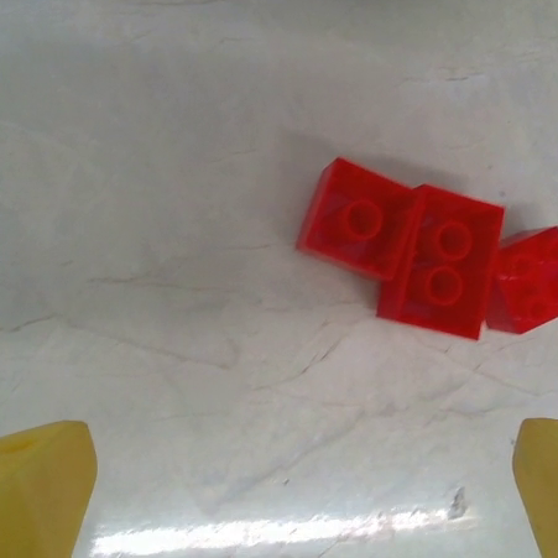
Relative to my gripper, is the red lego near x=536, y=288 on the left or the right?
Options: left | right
right
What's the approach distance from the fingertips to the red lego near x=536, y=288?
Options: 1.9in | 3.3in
3.3in
